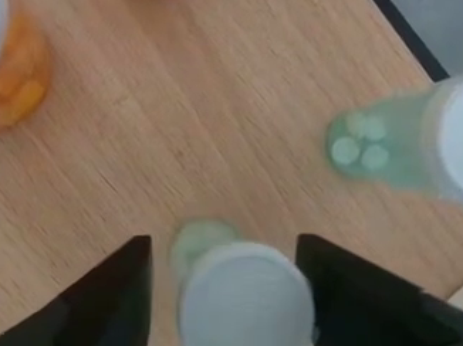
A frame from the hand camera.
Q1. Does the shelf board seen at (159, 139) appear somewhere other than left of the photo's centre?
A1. no

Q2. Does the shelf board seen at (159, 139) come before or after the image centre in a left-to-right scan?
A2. before

